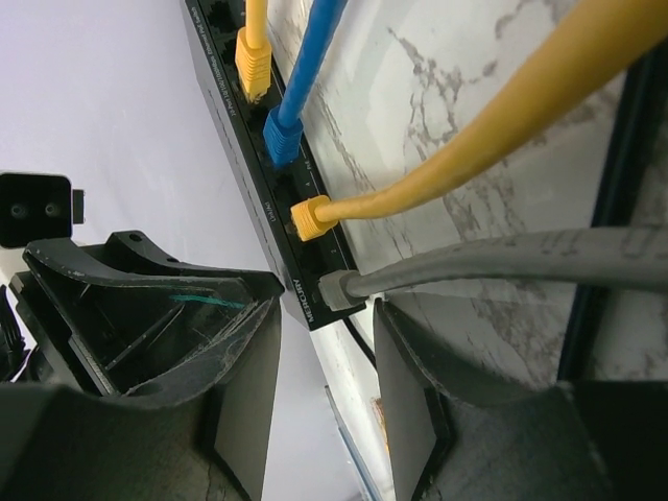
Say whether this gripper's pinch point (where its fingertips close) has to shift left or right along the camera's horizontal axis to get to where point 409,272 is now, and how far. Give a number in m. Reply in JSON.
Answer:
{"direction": "right", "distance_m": 0.019}

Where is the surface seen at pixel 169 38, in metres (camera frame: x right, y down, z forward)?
(-0.174, -0.228, 0.433)

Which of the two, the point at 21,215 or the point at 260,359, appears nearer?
the point at 260,359

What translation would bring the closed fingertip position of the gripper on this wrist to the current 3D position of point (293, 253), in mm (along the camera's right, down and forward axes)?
(-13, -20, 11)

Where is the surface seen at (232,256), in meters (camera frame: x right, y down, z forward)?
(-0.132, 0.006, 0.540)

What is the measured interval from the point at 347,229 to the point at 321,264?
0.017m

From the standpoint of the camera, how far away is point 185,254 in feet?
1.705

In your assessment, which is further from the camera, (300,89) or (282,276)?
(282,276)

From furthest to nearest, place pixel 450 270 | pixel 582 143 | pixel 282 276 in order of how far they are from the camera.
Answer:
1. pixel 282 276
2. pixel 450 270
3. pixel 582 143

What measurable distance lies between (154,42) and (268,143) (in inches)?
14.76

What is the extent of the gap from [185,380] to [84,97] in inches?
18.18

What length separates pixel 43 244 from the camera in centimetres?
20.3

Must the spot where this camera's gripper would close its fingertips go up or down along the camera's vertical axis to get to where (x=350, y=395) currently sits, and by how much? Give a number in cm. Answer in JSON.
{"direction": "down", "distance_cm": 10.8}

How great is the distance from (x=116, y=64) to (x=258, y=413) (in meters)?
0.453

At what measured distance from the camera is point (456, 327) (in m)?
0.098

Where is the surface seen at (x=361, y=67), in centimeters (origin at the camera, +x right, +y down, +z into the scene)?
(0.7, -4.2, 9.3)

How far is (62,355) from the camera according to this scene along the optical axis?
193 mm

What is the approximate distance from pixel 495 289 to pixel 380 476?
38.1cm

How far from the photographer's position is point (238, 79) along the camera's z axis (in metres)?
0.159

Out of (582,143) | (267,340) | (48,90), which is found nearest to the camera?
(582,143)

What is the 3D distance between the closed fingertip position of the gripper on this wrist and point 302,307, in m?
0.015

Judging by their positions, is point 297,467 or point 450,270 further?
point 297,467

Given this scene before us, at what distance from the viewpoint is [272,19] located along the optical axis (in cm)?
14.6

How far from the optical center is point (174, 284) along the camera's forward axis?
18.5 centimetres

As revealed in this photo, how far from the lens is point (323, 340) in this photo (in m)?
0.415

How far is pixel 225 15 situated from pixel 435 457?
0.565ft

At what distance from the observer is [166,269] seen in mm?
225
